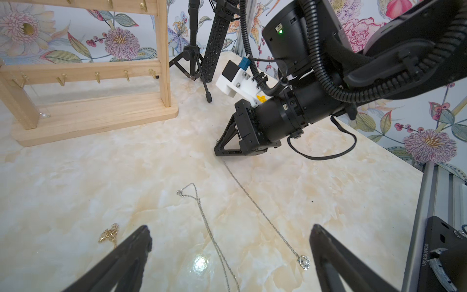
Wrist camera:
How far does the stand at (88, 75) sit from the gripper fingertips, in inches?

12.2 in

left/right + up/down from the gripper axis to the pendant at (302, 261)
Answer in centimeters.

9.2 cm right and 13.6 cm down

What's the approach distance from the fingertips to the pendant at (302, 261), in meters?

0.061 m

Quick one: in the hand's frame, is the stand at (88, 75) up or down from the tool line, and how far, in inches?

2.3 in up

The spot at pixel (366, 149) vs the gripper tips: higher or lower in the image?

higher

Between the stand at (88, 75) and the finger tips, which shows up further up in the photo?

the stand at (88, 75)

